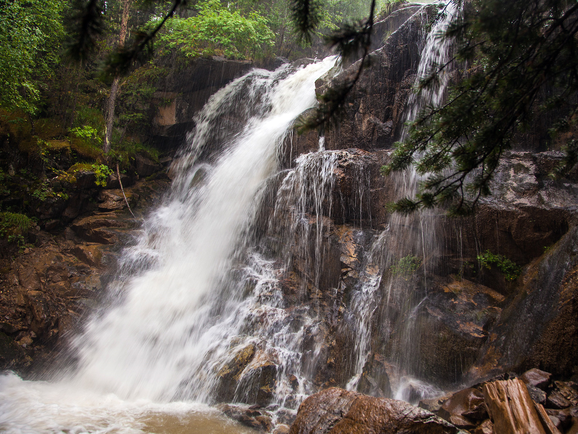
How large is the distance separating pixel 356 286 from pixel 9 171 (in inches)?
423

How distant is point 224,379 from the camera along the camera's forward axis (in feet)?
20.4

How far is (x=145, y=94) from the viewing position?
47.0 ft

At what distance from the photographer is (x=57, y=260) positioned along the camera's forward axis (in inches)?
357

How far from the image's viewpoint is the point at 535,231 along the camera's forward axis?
5687 millimetres

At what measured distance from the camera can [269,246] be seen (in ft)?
29.9

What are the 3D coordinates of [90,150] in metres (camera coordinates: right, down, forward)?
(-6.97, -2.35, 11.22)

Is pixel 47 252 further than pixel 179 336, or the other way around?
pixel 47 252

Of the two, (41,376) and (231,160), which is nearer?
(41,376)

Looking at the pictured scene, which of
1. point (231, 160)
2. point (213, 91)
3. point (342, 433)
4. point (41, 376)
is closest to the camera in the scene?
point (342, 433)

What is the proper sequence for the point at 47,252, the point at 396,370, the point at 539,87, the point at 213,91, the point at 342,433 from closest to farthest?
the point at 539,87, the point at 342,433, the point at 396,370, the point at 47,252, the point at 213,91

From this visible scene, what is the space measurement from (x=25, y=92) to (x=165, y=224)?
5954mm

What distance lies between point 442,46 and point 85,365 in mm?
12522

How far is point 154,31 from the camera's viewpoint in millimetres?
2057

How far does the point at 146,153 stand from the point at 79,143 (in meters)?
2.70

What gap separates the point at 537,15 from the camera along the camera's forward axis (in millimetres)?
3324

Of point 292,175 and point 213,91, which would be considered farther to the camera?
point 213,91

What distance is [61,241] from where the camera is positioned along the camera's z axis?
9.73 metres

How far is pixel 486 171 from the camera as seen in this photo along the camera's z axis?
109 inches

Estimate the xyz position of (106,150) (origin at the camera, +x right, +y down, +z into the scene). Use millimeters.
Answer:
(-6693, -2437, 11679)

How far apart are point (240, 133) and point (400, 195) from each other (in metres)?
8.15

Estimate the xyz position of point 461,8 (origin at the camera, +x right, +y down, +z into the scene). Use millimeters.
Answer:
(5201, -6286, 9172)

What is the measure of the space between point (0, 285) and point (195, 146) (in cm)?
837
